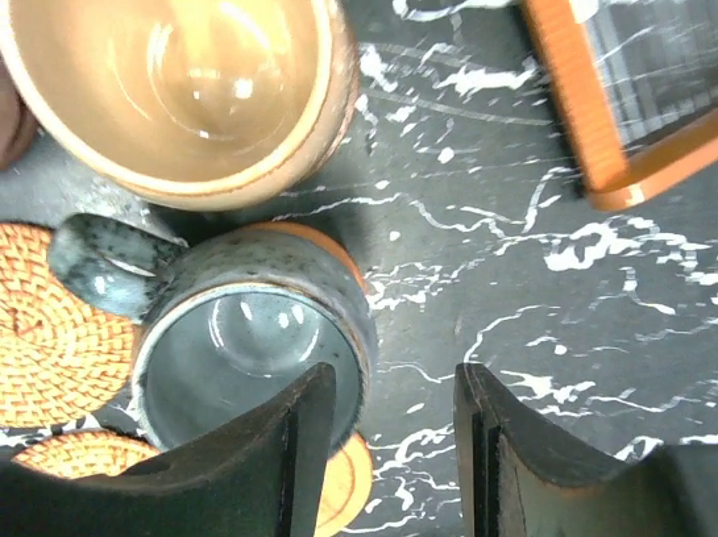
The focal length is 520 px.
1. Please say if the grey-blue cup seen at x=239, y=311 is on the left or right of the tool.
left
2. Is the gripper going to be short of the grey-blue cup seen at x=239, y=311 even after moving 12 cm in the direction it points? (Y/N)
N
